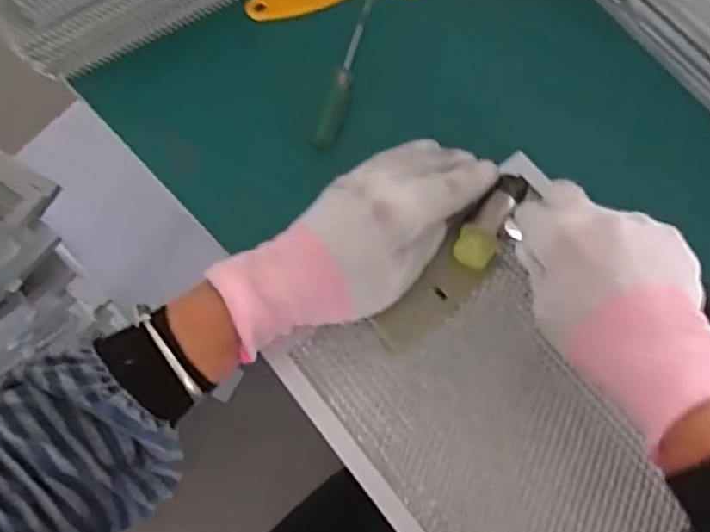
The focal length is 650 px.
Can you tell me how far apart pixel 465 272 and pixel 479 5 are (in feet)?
0.742

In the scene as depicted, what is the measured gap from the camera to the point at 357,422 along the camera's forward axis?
1.210ft

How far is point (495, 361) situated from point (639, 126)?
238 millimetres

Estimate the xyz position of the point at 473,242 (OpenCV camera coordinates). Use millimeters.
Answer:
(70, -14, 378)

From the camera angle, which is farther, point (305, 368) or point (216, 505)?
point (216, 505)

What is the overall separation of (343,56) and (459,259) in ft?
0.554

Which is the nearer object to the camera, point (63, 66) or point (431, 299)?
point (431, 299)

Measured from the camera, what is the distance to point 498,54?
493mm

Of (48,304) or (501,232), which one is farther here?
(48,304)

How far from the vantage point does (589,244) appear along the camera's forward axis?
0.992 ft

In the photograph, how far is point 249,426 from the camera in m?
1.250

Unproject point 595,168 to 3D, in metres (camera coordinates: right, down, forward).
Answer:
(0.189, -0.077, 0.500)

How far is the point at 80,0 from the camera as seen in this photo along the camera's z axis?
424mm

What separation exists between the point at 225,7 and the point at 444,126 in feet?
0.591

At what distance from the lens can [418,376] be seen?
0.381 meters

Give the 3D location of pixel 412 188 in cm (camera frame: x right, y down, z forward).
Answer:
(3.3, -4.4, 36.3)

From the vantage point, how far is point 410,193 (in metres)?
0.356

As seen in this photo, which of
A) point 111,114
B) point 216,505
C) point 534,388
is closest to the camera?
point 534,388

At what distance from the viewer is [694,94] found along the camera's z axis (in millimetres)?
459

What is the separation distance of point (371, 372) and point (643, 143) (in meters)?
0.284

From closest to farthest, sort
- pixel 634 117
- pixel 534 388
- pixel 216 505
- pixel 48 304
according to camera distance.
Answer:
pixel 534 388
pixel 634 117
pixel 48 304
pixel 216 505

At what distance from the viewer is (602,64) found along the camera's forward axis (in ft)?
1.603

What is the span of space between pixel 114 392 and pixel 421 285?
17.5cm
